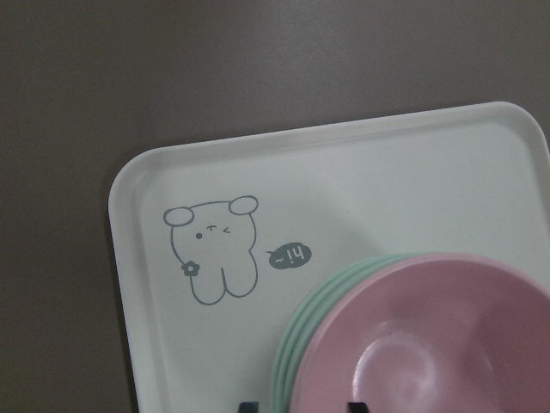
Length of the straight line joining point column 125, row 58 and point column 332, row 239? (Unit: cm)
17.9 cm
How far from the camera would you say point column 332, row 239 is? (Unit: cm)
26.6 cm
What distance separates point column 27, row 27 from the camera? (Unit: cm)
25.0 cm
